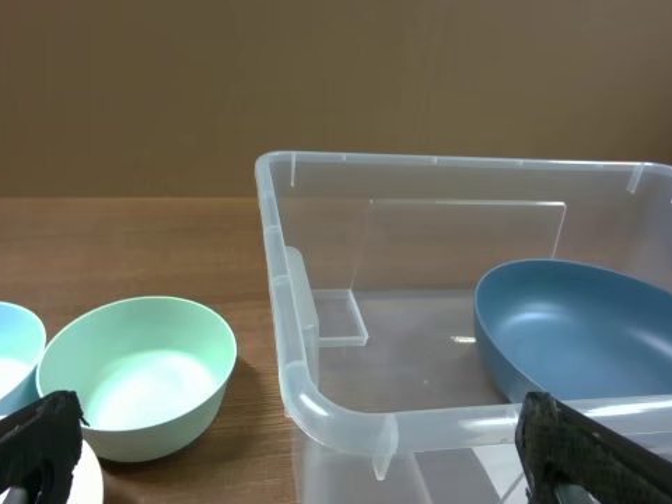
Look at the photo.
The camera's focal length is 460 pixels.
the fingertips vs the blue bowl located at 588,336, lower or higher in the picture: Lower
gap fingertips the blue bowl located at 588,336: 14 inches
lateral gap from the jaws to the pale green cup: 5 inches to the left
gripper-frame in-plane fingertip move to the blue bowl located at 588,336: 9 inches to the right / 6 inches down
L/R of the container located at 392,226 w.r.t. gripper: Right
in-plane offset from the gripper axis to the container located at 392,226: 3 inches to the right / 3 inches down
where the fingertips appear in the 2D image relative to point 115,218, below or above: Below
